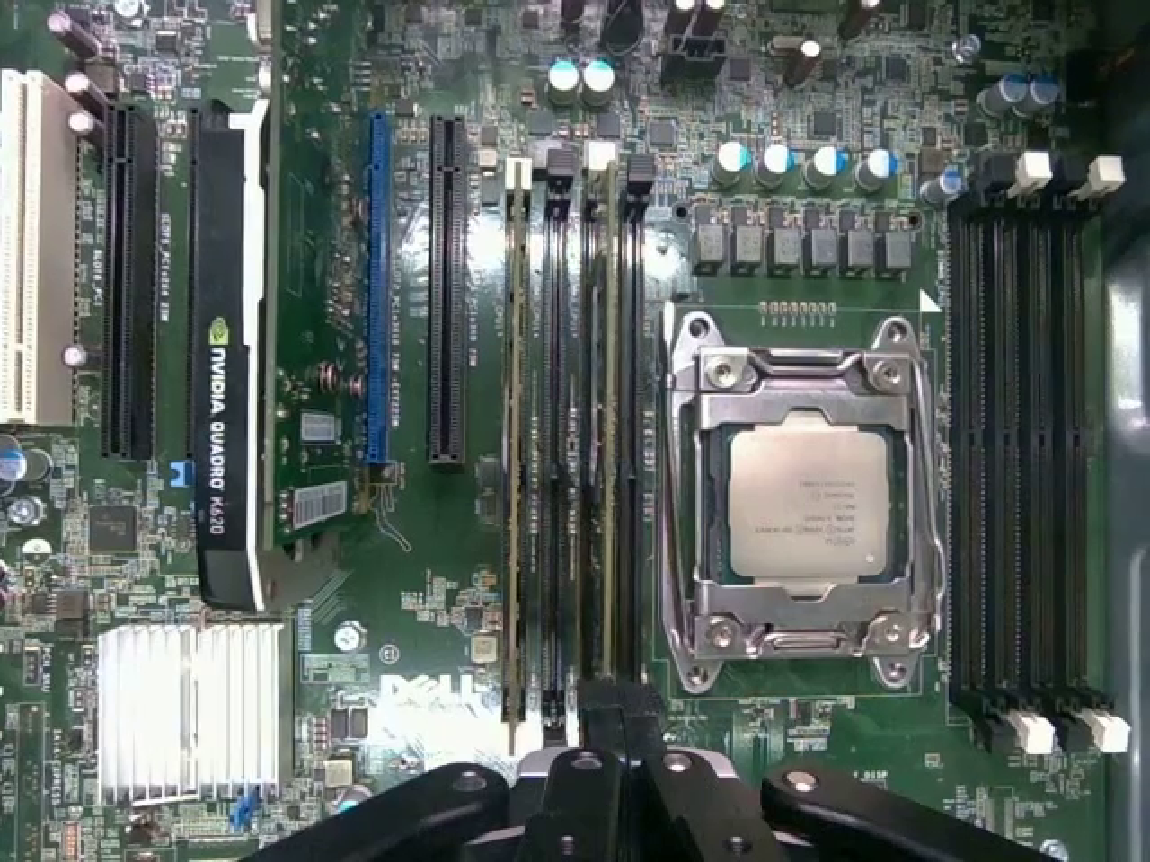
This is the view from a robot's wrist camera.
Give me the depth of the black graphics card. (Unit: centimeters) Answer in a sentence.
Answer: From the viewpoint of this photo, the black graphics card is 11.9 centimeters away.
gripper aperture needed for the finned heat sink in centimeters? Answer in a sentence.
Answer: The finned heat sink measures 4.3 centimeters across.
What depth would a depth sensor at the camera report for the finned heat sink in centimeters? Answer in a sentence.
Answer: The distance from the camera to the finned heat sink is 17.5 centimeters.
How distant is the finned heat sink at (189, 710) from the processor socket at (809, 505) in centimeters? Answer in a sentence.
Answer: The processor socket and the finned heat sink sit about 16.6 centimeters from each other.
